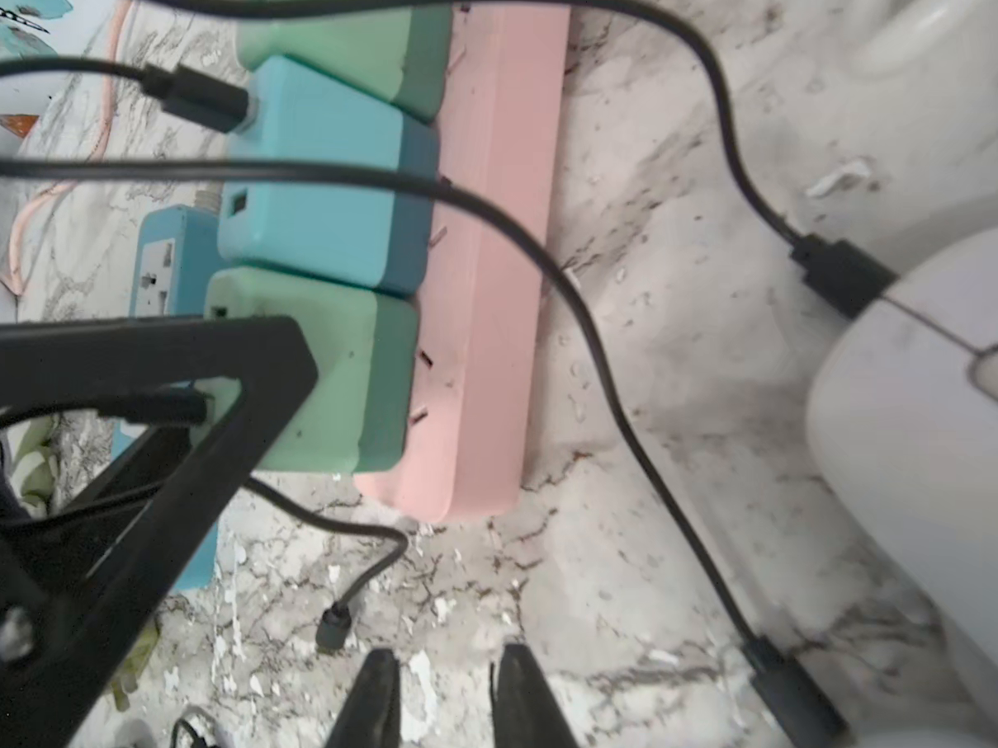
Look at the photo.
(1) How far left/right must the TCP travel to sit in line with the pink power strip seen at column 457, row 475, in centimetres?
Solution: right: 0.5
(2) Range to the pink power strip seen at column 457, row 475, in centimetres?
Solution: 12.5
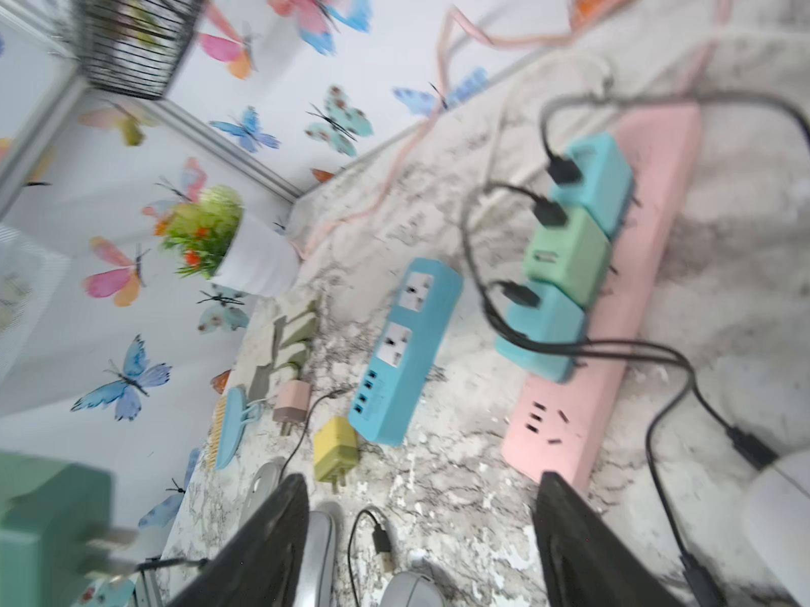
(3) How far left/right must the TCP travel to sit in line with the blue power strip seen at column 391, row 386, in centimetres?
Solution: left: 1.9
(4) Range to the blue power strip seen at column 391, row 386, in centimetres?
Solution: 28.8
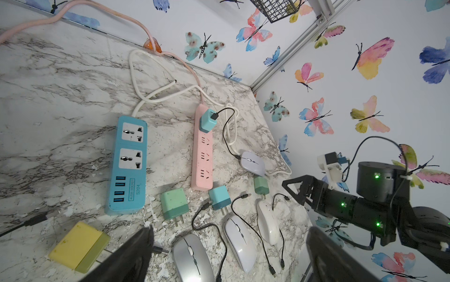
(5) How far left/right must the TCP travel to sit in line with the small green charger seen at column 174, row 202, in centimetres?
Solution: left: 9.8
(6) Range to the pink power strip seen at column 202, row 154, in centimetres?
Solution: 38.2
